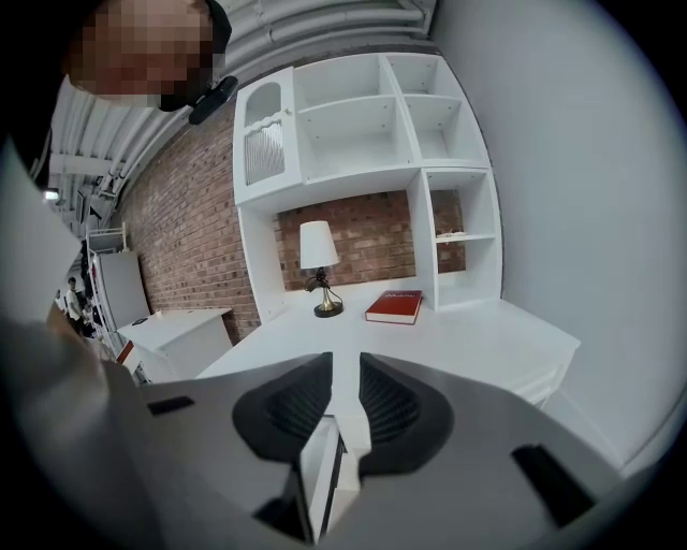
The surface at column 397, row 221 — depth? 80.2 centimeters
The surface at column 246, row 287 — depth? 99.1 centimeters
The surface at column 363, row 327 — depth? 53.4 centimeters
